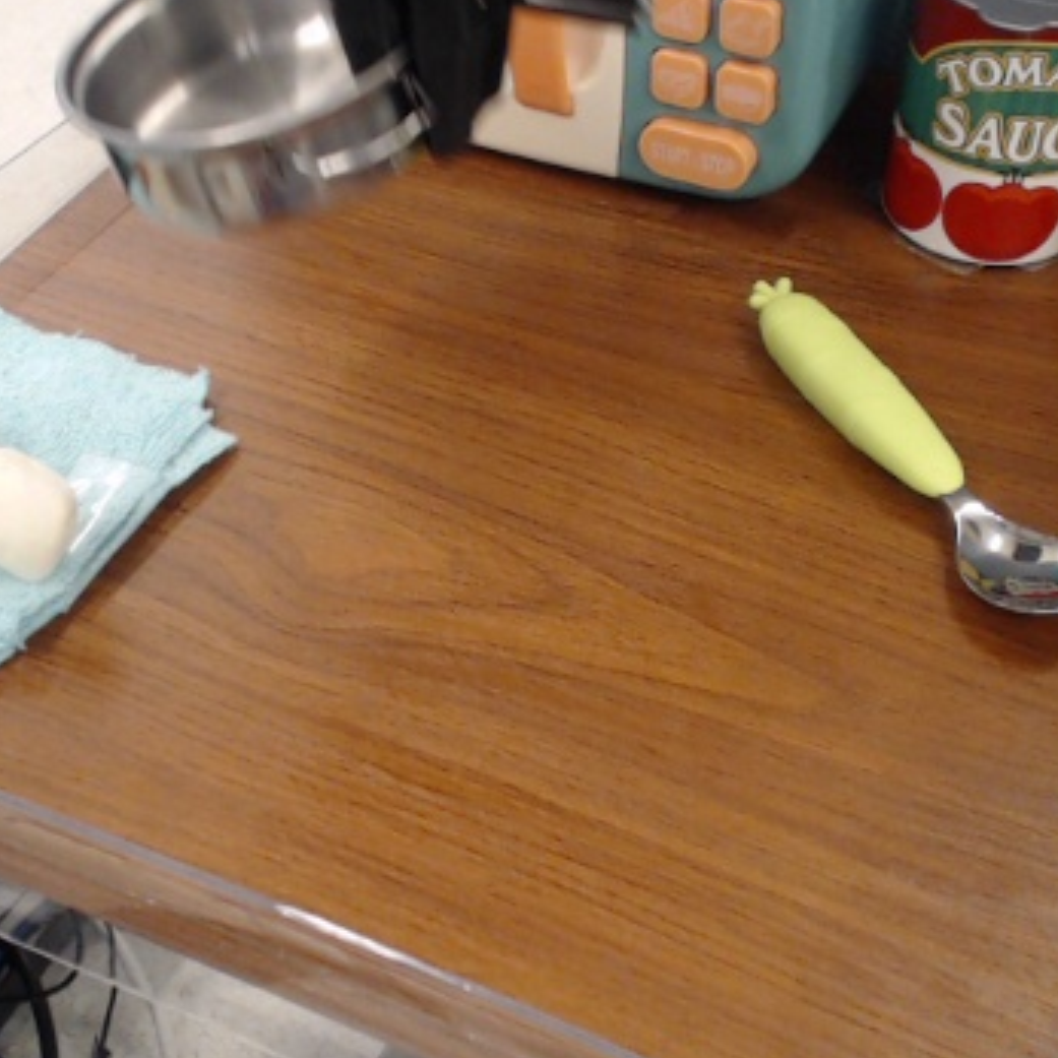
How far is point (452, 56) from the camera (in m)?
0.413
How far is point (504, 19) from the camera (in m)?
0.416
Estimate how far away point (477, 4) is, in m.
0.400
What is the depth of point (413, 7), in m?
0.429
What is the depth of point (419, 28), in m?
0.436
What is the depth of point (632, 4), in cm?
40.0
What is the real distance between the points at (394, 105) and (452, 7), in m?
0.038
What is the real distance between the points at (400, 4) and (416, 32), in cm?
1.3
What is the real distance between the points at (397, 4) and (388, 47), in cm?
1.0
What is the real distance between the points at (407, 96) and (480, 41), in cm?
3.7
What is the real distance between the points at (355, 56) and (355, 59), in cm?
0.1
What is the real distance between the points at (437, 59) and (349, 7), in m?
0.022
